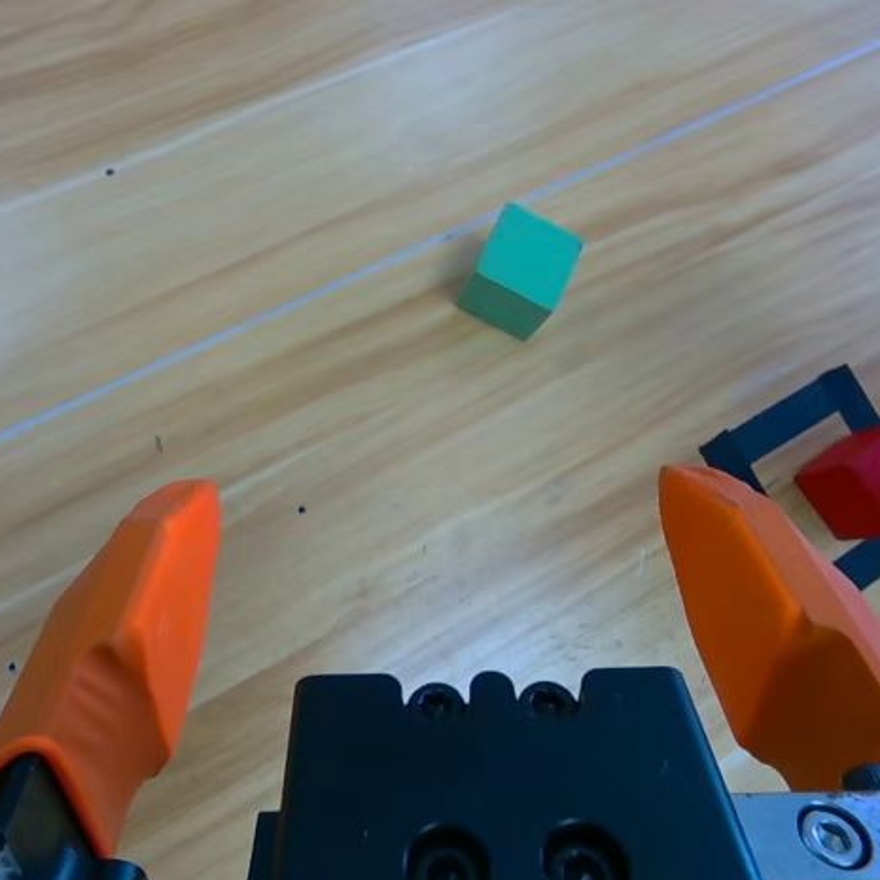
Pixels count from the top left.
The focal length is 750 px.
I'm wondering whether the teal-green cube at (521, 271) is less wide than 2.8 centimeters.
Nope.

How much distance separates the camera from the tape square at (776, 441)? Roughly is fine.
Approximately 38 centimeters.

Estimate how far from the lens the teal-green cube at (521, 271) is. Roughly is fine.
Approximately 33 centimeters.

